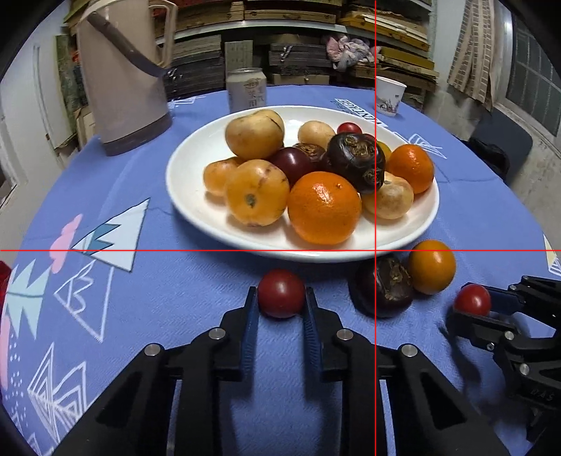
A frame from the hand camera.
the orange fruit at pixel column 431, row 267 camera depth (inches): 4
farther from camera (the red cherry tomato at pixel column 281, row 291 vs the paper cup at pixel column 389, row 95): paper cup
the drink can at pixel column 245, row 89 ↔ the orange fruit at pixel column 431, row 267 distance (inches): 13
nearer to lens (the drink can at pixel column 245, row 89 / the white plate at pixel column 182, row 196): white plate
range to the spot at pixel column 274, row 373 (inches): 4
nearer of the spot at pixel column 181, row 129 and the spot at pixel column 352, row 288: spot at pixel column 352, row 288
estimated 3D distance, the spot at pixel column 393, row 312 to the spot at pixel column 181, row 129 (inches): 15
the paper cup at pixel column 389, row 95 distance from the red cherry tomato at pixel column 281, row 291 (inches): 19
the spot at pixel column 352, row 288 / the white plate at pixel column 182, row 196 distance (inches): 5
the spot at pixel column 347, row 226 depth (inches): 5
